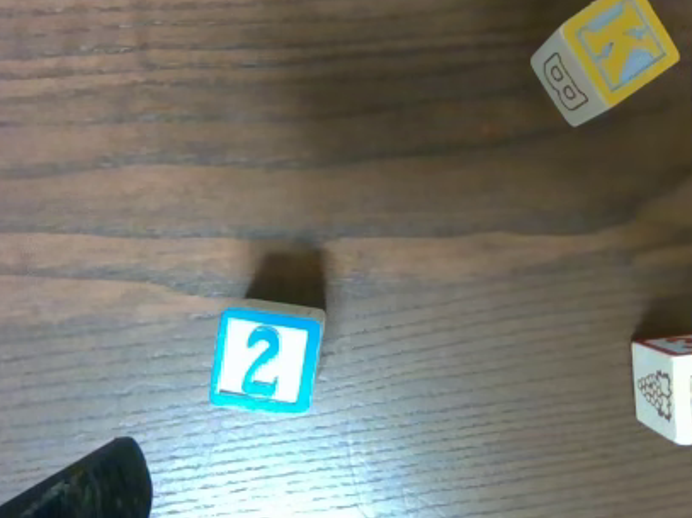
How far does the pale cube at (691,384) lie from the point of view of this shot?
~0.17m.
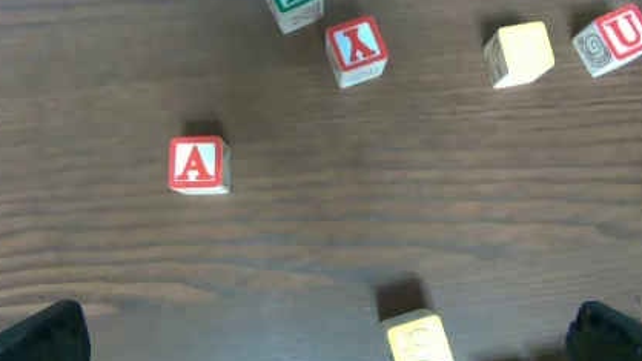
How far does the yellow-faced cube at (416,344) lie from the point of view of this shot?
~0.27m.
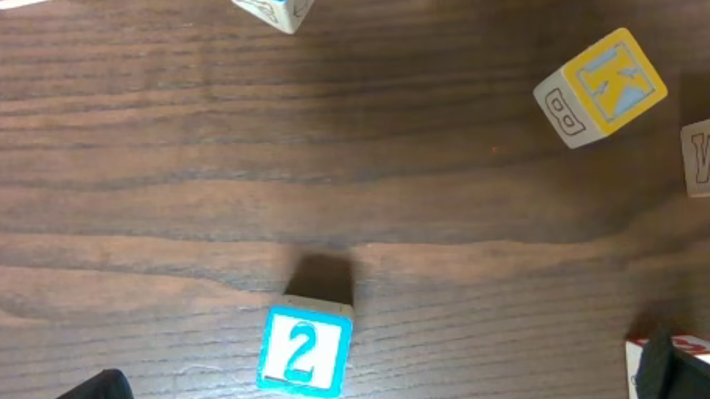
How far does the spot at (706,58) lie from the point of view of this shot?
~0.21m.
